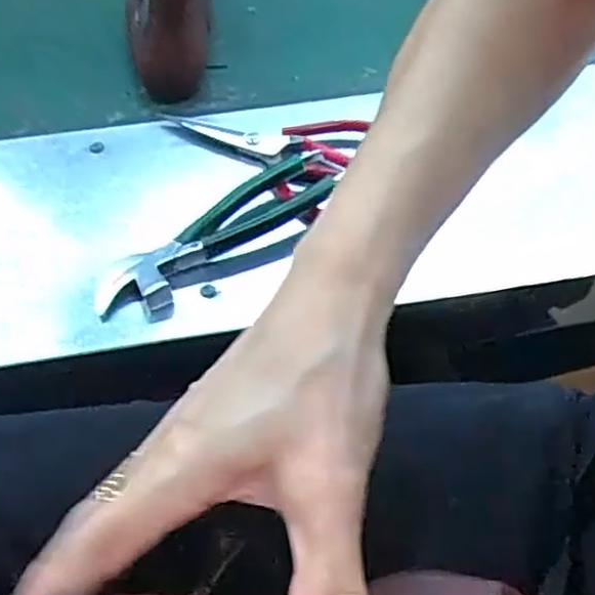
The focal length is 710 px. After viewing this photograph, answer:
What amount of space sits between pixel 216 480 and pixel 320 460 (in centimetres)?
3.3

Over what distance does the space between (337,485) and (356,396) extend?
2.8cm

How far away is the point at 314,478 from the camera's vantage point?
20.6cm

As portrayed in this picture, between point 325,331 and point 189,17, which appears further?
point 189,17

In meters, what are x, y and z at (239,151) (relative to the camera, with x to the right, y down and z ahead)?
(-0.046, -0.115, 0.558)

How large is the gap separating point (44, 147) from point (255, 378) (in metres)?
0.412

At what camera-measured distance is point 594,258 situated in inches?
29.41

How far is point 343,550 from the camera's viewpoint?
20.1 cm

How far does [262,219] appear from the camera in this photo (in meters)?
0.489

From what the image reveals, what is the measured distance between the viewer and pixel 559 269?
0.749 m

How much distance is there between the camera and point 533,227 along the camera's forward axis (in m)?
0.725

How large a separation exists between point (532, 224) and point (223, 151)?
339 mm

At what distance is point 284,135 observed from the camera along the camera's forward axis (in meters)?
0.556

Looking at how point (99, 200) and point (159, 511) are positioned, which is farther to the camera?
point (99, 200)

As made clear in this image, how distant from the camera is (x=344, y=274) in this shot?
0.227 meters

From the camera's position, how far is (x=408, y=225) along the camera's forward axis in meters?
0.234

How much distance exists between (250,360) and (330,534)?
5.8 cm

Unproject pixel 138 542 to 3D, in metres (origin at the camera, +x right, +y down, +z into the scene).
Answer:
(-0.049, 0.076, 0.219)

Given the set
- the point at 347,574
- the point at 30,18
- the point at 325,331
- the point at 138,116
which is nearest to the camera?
the point at 347,574

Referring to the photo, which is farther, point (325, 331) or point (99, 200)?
point (99, 200)

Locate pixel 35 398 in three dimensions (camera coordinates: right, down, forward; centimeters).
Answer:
(-16.6, 6.4, 44.7)

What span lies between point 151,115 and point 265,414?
1.616 ft

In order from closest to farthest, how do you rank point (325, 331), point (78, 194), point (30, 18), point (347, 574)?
1. point (347, 574)
2. point (325, 331)
3. point (78, 194)
4. point (30, 18)
